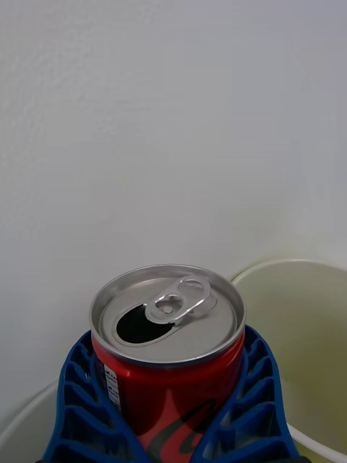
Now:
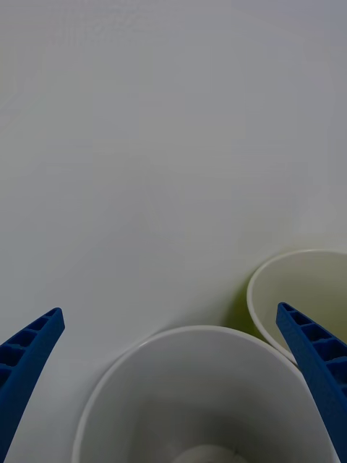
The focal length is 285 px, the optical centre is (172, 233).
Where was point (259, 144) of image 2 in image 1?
[255, 120]
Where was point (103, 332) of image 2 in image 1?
[12, 365]
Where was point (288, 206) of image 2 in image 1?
[281, 205]
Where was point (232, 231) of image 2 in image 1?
[208, 232]
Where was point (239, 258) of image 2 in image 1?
[214, 266]
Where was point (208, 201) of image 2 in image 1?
[178, 192]
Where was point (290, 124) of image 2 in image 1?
[298, 97]
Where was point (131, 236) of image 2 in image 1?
[57, 237]
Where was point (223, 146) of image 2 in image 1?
[204, 116]
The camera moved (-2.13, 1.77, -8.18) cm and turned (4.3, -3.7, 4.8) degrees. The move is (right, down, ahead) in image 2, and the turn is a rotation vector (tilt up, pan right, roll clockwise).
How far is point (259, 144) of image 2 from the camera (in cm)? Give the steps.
In image 1: (255, 120)
Lens distortion: small
Without the rotation = (255, 120) rotated by (-4.3, 3.7, -4.8) degrees = (264, 135)
Shift in y = 135 − 144 = -9 px, too small to triangulate
Estimated depth ≈ 31.6 cm
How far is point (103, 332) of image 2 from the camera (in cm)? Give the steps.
In image 1: (12, 365)
Lens distortion: small
Without the rotation = (12, 365) rotated by (-4.3, 3.7, -4.8) degrees = (42, 400)
Shift in y = 400 − 332 = 68 px
Pixels from centre = 400 − 233 = 167 px
Depth = (focal length × move down − pixels from centre × move ahead) / shift = (285 × 1.77 − 167 × (-8.18)) / 68 = (504.45 − (-1366.06)) / 68 = 1870.51 / 68 = 27.5 cm
